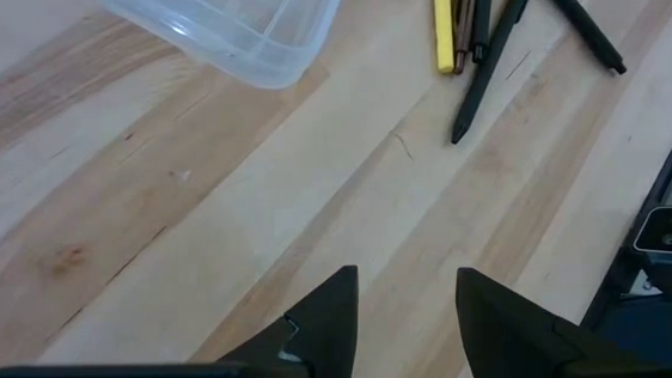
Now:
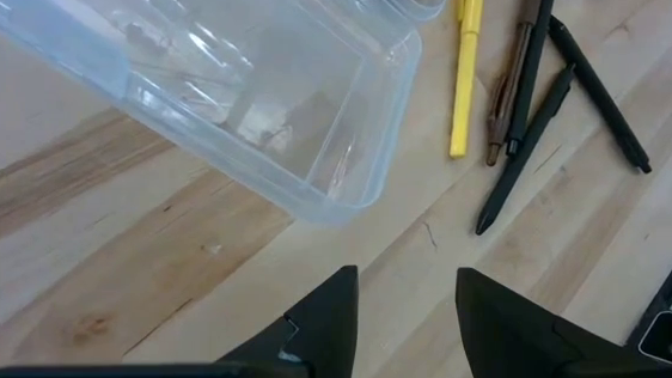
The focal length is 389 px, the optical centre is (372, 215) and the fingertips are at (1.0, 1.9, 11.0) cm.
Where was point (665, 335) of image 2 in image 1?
[659, 229]
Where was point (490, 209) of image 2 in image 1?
[463, 118]
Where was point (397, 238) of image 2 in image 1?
[371, 154]
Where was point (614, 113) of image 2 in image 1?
[580, 14]
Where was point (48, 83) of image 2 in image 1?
out of view
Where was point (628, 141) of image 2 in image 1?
[599, 42]
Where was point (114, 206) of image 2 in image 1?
[74, 137]
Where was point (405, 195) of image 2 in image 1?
[374, 109]
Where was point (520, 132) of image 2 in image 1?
[485, 37]
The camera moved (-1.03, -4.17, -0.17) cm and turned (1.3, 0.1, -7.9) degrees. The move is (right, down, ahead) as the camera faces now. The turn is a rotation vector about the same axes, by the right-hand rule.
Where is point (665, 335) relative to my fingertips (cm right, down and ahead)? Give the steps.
In image 1: (659, 229)
Lens distortion: small
With the camera's turn undone = (659, 229) rotated by (-1.3, -0.1, 7.9) degrees = (653, 277)
Disparity in y = 277 - 335 = -58 px
Pixels from centre = 277 - 215 = 62 px
Depth = (focal length * move down - pixels from centre * move ahead) / disparity = (389 * (-4.17) - 62 * (-0.17)) / (-58) = (-1622.13 - (-10.54)) / (-58) = -1611.59 / (-58) = 27.8 cm
Right of the camera ~ 21.2 cm
Down from the camera ~ 8.7 cm
From the fingertips = (right, down, depth) - fingertips = (21.2, 8.7, 27.8) - (1.0, 1.9, 11.0) = (20.2, 6.8, 16.8) cm
Between the fingers? no
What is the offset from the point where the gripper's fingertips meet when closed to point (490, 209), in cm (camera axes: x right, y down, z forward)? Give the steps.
In image 1: (463, 118)
Lens distortion: small
With the camera's turn undone = (463, 118) rotated by (-1.3, -0.1, 7.9) degrees = (474, 141)
Disparity in y = 141 - 209 = -68 px
Pixels from centre = 141 - 215 = -74 px
Depth = (focal length * move down - pixels from centre * move ahead) / disparity = (389 * (-4.17) - (-74) * (-0.17)) / (-68) = (-1622.13 - 12.58) / (-68) = -1634.71 / (-68) = 24.0 cm
Right of the camera = (x - centre x) * depth / focal length = (490 - 372) * 24.0 / 389 = 7.3 cm
Down from the camera = (y - centre y) * depth / focal length = (209 - 215) * 24.0 / 389 = -0.4 cm
From the fingertips = (right, down, depth) - fingertips = (7.3, -0.4, 24.0) - (1.0, 1.9, 11.0) = (6.3, -2.3, 13.0) cm
Between the fingers? no
